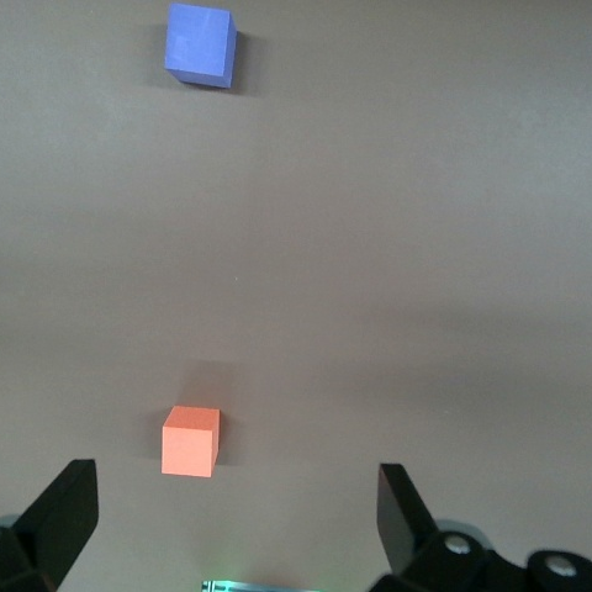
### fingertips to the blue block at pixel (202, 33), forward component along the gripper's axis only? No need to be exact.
333 millimetres.

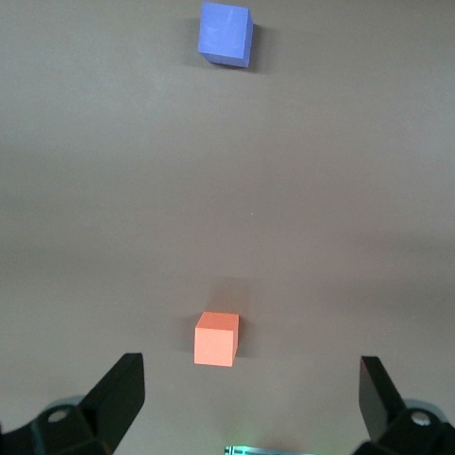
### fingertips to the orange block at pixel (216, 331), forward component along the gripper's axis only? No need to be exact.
392 millimetres.

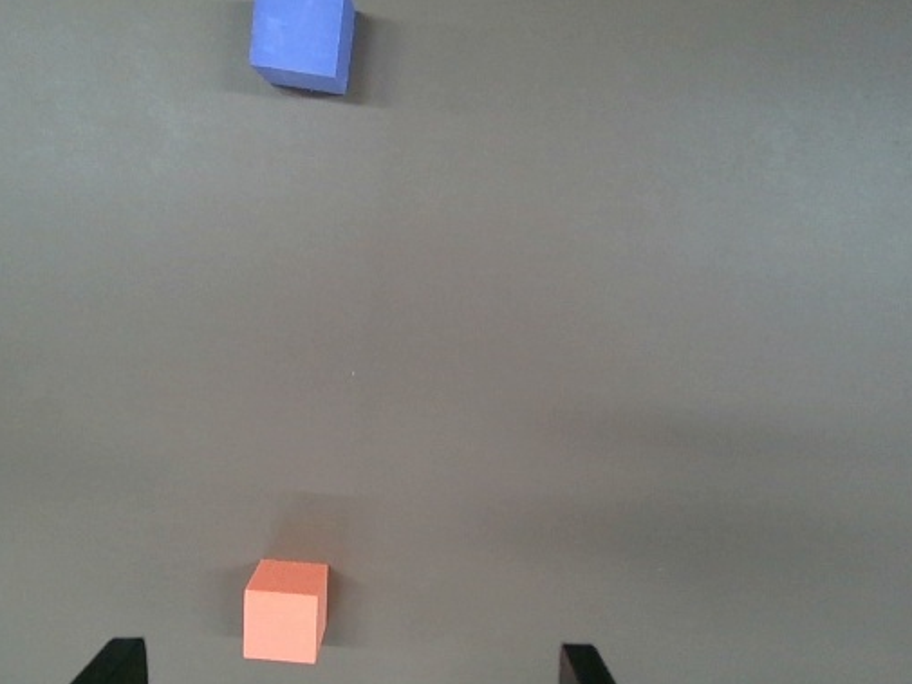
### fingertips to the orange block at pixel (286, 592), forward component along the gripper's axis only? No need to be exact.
394 millimetres.

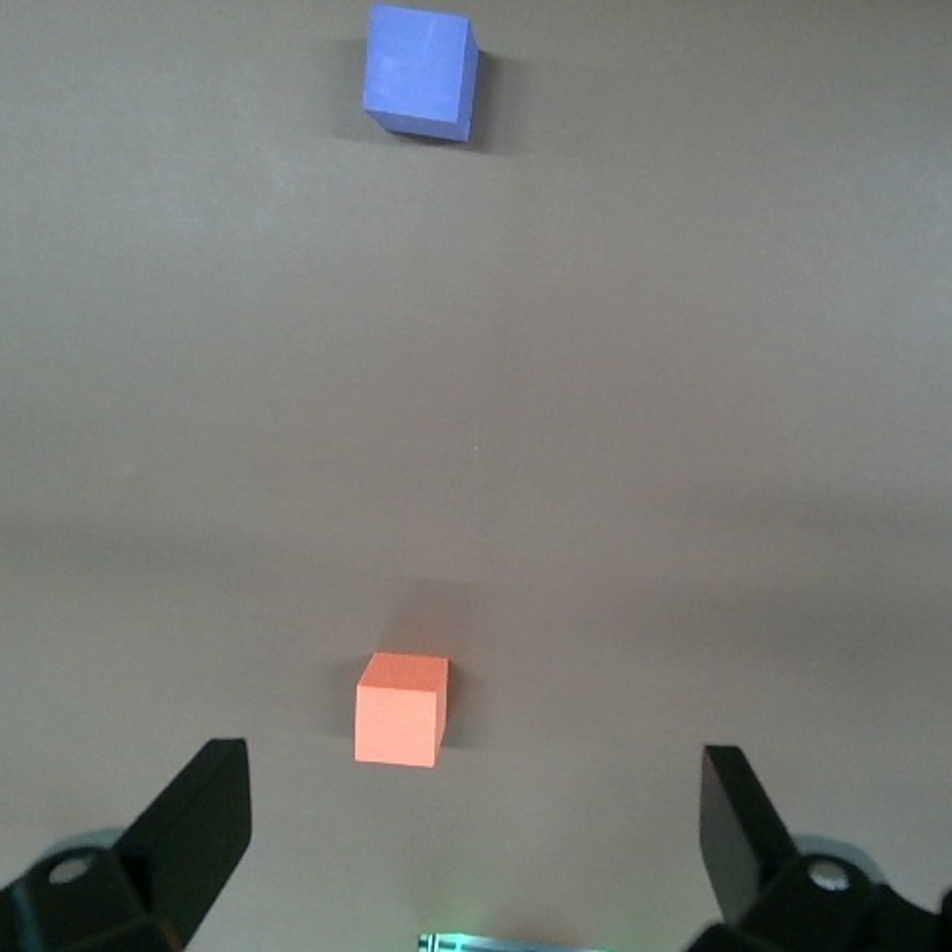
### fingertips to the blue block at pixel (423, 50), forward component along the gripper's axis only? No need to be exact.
332 millimetres.

